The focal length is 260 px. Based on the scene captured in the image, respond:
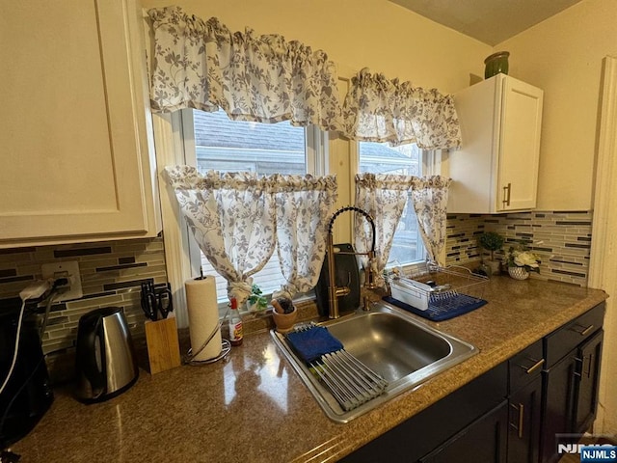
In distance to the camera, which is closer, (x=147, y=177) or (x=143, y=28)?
(x=147, y=177)

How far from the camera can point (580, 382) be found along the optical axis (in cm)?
132

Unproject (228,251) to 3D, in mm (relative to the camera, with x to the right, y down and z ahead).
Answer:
(-328, 81, 1064)

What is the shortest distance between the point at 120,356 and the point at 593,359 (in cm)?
224

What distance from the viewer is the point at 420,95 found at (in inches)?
58.1

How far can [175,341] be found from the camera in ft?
2.87

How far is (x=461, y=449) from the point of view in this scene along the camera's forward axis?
84cm

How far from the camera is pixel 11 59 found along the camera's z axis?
535 millimetres

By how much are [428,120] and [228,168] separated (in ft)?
3.86

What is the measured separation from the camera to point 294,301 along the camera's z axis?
1299 mm

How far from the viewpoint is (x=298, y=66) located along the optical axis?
43.5 inches

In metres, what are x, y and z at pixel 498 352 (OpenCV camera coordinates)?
(0.67, 0.43, 0.91)

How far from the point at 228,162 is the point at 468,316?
1.28 m

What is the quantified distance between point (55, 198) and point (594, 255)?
91.7 inches

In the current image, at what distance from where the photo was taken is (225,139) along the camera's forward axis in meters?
1.11

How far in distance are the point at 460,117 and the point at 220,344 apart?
5.85ft

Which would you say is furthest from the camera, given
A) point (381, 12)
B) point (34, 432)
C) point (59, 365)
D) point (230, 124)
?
point (381, 12)

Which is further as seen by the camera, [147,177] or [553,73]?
[553,73]

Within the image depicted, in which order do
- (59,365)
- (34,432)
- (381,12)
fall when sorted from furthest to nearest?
(381,12)
(59,365)
(34,432)

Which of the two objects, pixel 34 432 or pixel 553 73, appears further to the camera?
pixel 553 73

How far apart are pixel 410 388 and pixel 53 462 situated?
88 centimetres

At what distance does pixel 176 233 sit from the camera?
3.27 feet

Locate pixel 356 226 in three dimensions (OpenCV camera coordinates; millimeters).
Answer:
(253, -28, 1368)
